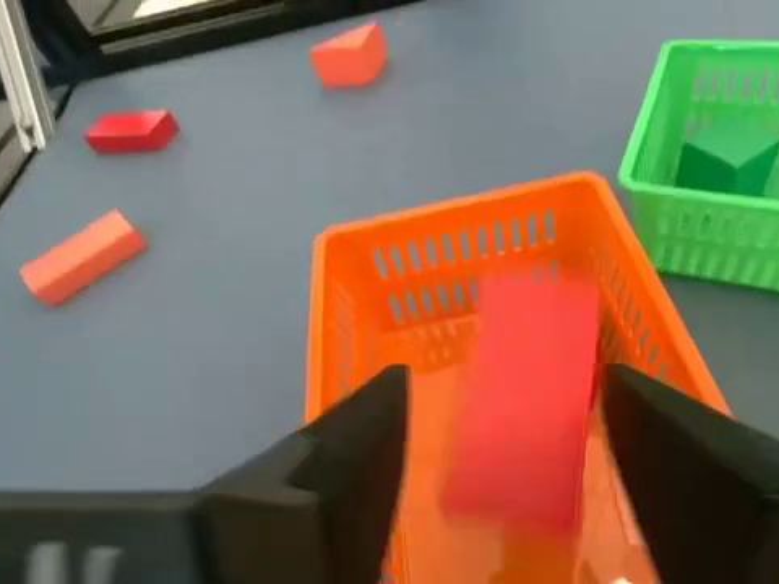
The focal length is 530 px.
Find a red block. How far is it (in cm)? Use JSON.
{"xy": [125, 132], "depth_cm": 38.7}
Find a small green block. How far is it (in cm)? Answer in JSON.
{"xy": [729, 154], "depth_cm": 22.6}
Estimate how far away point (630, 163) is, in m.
0.20
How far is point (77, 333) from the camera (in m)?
0.28
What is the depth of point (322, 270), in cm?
18.8
